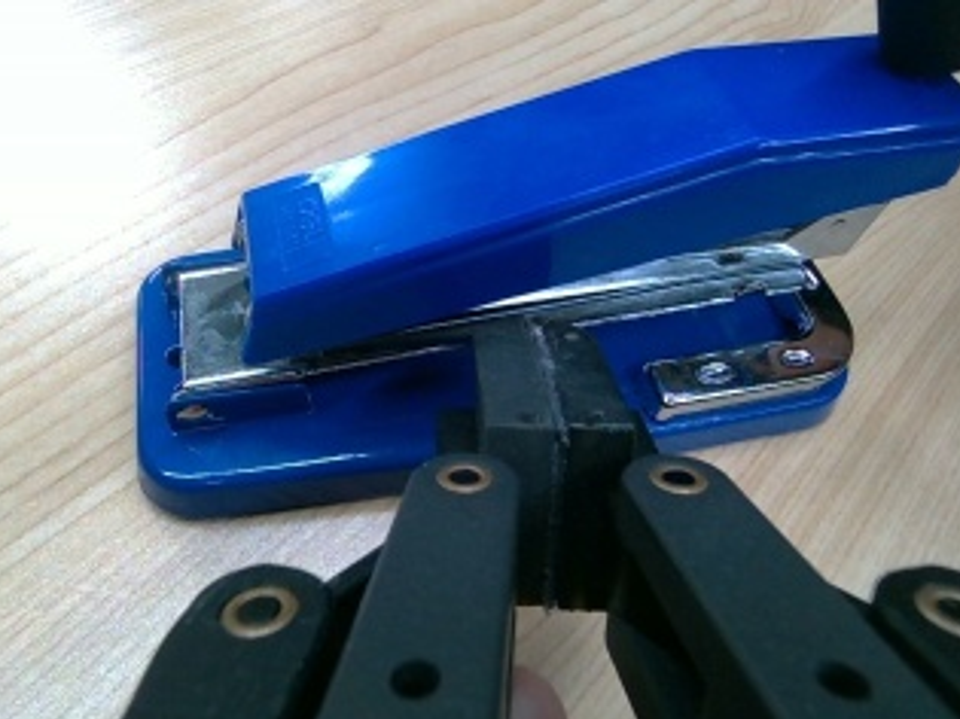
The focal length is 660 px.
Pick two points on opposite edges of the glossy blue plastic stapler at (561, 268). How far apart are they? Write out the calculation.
Physical size ≈ 13.0 cm
Opposite edges: (142, 331), (865, 223)
Size in pixels = √((865 − 142)² + (331 − 223)²) = 731 px
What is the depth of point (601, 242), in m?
0.094
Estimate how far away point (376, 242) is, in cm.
9.1
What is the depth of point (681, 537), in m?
0.053
